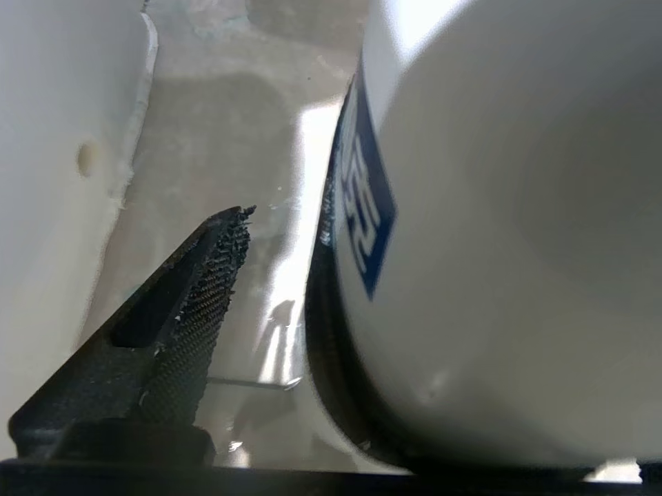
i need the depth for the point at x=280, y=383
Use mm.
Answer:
The point at x=280, y=383 sits about 238 mm away.
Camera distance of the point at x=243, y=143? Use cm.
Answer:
Estimated at 29.6 cm.
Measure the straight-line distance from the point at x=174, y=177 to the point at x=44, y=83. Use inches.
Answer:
Somewhere around 3.5 in.
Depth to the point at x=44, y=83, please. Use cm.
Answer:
It's 20.3 cm away.
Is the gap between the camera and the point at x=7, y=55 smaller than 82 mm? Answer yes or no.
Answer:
No.
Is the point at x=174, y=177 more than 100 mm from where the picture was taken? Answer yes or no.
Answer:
Yes.
